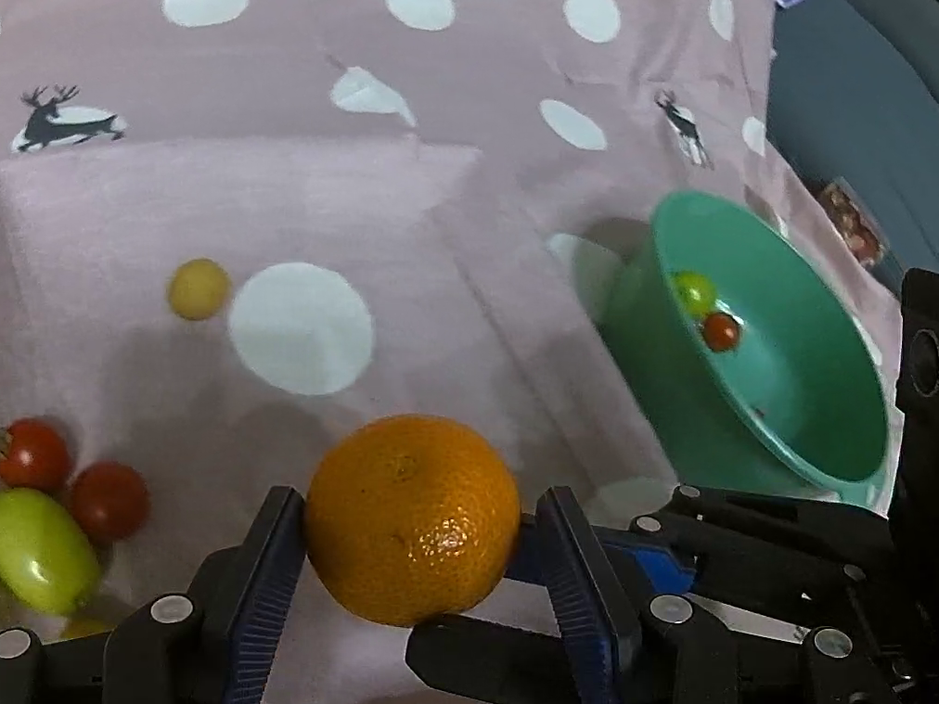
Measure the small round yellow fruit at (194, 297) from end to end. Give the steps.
Physical span ~ 2.8 cm
Endpoints: (184, 319), (213, 261)
Span in pixels = sqrt((213 - 184)**2 + (319 - 261)**2) = 65 px
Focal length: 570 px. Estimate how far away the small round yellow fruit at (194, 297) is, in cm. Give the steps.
Distance from the camera = focal length * physical span / span in pixels = 570 * 2.8 / 65 = 24.6 cm
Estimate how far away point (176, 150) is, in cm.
25.1
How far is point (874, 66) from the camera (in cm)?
61.1
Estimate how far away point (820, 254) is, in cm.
62.4
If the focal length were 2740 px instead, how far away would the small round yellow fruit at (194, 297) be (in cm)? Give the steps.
Distance from the camera = focal length * physical span / span in pixels = 2740 * 2.8 / 65 = 118.0 cm
